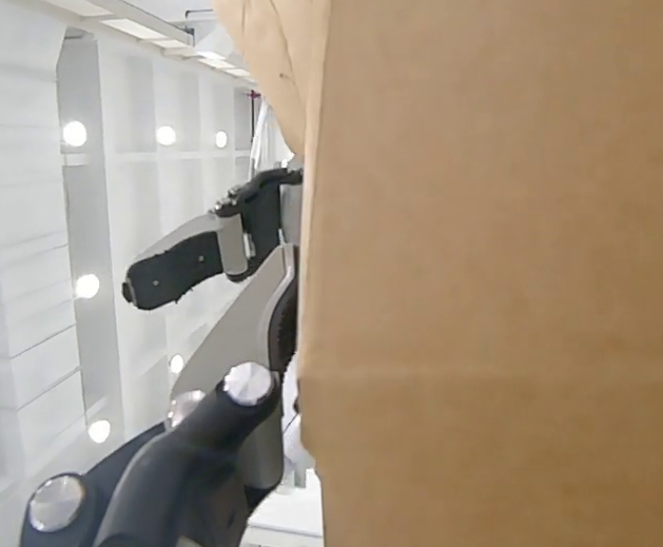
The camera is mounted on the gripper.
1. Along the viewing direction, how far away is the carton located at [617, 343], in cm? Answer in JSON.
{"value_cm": 5.3}
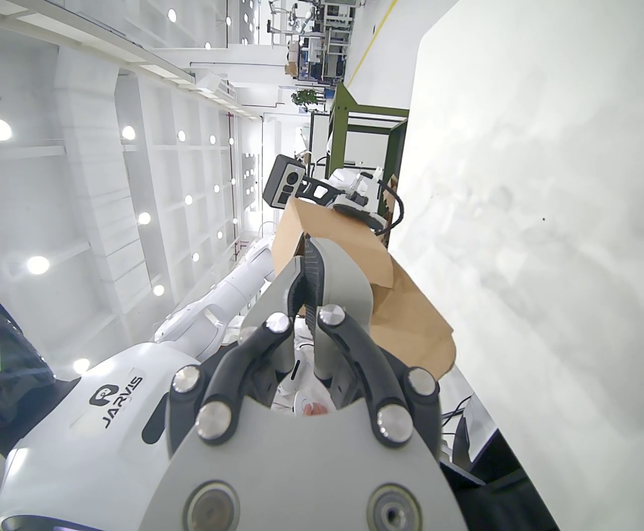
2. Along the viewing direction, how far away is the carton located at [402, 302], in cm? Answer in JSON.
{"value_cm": 17.5}
